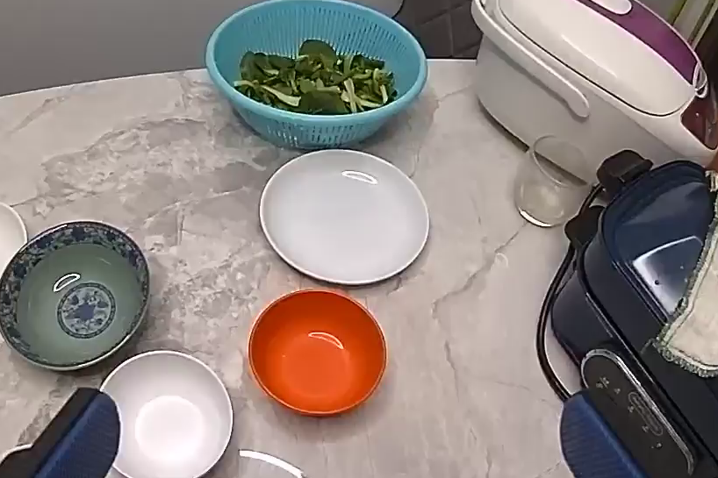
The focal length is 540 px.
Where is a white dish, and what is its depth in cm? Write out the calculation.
Pixel: (338, 214)
Opposite edges: (260, 217), (428, 217)
Size in the image = 428 - 260 = 168 px
Real size: about 17.9 cm
Depth = focal length * real size / size in the image = 540 * 17.9 / 168 = 57.5 cm
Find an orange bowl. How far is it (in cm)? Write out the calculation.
Pixel: (314, 345)
Opposite edges: (317, 289), (317, 415)
Size in the image = 415 - 289 = 126 px
Real size: about 10.8 cm
Depth = focal length * real size / size in the image = 540 * 10.8 / 126 = 46.3 cm
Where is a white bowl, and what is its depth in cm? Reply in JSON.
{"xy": [172, 404], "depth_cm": 43.1}
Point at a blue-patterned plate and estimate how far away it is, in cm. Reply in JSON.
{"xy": [70, 297], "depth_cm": 46.7}
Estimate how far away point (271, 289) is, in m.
0.511
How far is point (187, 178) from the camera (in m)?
0.576
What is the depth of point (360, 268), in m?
0.536
